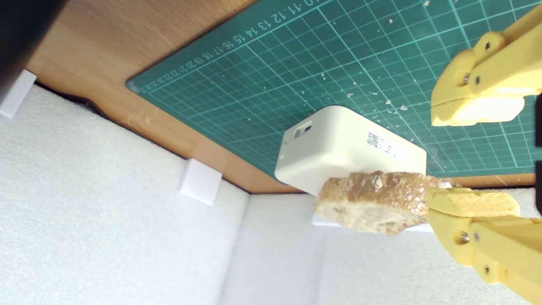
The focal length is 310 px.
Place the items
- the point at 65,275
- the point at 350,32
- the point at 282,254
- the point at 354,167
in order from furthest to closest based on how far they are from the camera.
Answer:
the point at 282,254
the point at 65,275
the point at 354,167
the point at 350,32

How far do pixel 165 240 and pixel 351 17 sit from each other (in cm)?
47.5

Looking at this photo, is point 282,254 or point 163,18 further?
point 282,254

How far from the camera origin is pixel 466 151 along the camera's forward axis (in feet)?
1.117

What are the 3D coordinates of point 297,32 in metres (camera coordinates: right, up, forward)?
(0.029, 0.100, 0.249)

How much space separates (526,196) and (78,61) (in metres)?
0.559

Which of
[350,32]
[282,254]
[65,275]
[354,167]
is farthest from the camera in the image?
[282,254]

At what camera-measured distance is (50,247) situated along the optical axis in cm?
43.9

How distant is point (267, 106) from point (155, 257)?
1.152ft

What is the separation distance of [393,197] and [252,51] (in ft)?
0.575

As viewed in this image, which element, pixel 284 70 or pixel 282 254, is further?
pixel 282 254

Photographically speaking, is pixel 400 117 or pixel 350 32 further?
pixel 400 117

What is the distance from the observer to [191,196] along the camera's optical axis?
1.947 feet

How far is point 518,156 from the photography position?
32.0 centimetres

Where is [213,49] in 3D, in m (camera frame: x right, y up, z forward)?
(-0.044, 0.102, 0.292)

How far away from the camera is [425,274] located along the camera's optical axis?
0.411 meters

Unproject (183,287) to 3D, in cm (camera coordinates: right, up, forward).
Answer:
(-14.2, -23.4, 57.8)

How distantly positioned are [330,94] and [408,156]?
117mm

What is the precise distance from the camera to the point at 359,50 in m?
0.250

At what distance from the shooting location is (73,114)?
18.65 inches

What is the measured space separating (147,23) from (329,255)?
420 mm

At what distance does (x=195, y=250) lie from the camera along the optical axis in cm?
59.9

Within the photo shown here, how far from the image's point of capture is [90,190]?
0.481 meters
